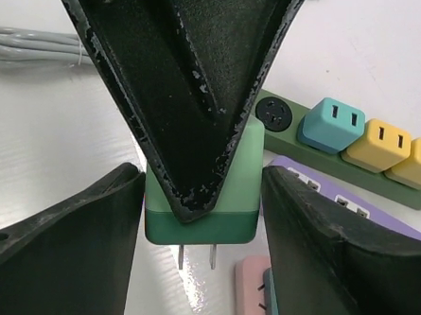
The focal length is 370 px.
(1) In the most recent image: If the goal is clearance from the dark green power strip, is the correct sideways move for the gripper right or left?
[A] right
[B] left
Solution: [B] left
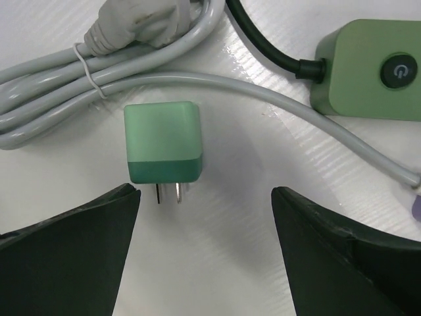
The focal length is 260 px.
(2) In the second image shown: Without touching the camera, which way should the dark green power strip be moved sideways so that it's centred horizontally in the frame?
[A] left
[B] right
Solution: [A] left
